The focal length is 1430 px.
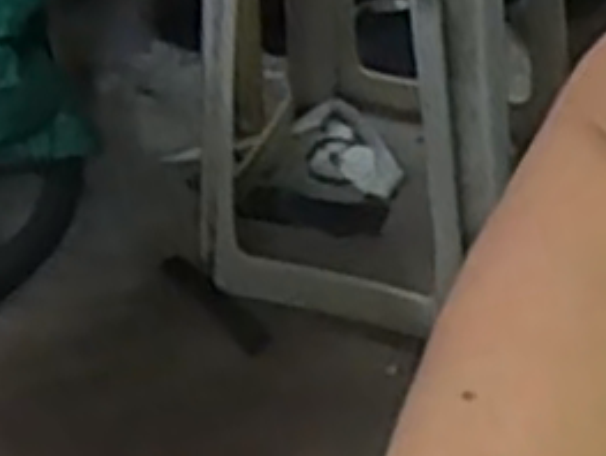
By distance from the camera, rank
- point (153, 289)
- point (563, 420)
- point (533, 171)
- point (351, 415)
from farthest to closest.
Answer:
point (153, 289) → point (351, 415) → point (533, 171) → point (563, 420)

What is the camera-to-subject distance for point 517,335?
324 millimetres

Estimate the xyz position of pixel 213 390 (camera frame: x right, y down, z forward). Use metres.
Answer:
(-0.086, 0.156, 1.395)

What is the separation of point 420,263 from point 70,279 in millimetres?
365

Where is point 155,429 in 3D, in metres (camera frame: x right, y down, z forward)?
(-0.137, 0.187, 1.357)

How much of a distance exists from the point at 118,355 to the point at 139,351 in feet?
0.069

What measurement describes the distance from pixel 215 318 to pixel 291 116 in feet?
1.093

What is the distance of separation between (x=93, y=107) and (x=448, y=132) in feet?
1.885

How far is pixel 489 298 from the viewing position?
1.101 feet

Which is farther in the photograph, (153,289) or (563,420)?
(153,289)

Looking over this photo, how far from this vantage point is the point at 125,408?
1.388m

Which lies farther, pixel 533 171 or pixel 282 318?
pixel 282 318

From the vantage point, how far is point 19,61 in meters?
1.568

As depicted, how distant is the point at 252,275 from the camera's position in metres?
1.454

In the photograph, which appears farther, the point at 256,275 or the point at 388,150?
the point at 388,150

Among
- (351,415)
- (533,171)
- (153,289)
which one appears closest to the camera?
(533,171)

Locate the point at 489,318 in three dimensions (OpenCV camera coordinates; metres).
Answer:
(0.043, 0.021, 0.331)

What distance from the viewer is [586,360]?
0.317 meters

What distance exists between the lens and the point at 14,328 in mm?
1483

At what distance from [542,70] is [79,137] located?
1.757 ft

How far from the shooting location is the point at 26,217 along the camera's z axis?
1.630 m

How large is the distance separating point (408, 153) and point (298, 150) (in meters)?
0.129

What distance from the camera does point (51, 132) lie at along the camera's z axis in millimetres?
1638
